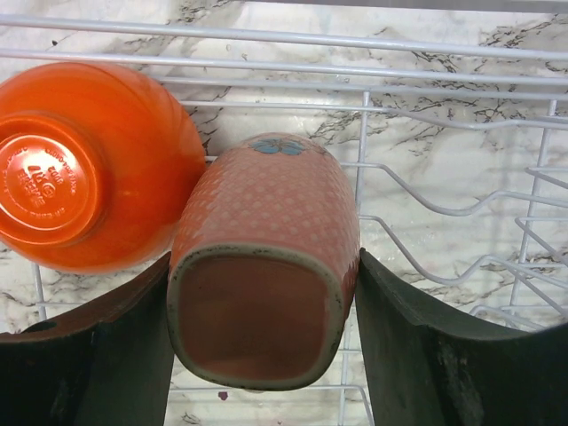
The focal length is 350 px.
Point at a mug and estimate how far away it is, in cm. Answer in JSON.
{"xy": [267, 258], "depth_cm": 10.0}
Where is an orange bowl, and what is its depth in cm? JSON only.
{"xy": [84, 163], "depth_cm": 13.3}
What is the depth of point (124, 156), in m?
0.142
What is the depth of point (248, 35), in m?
0.205
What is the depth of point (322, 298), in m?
0.104
